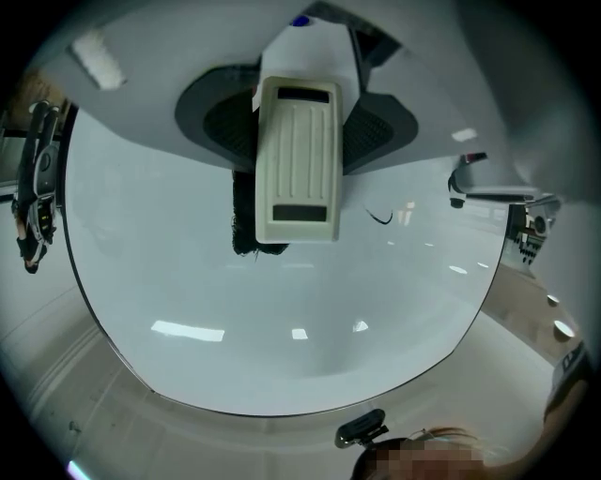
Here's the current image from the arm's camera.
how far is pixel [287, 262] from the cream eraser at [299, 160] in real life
I'd say 0.09 m.
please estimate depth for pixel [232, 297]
It's roughly 0.14 m from the lens.
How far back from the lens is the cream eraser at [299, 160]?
0.07 m.
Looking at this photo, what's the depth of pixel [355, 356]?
Roughly 0.20 m from the viewpoint.
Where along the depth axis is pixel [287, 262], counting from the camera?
The camera is 0.14 m from pixel [287, 262].
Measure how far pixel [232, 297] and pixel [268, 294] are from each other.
0.04 m
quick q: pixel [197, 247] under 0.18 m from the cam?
yes
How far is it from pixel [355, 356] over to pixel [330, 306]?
Best guess: 0.15 m.
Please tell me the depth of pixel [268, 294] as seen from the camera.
Roughly 0.14 m.
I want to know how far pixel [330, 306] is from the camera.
Estimated at 0.16 m.
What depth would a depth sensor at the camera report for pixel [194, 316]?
Maybe 0.14 m.
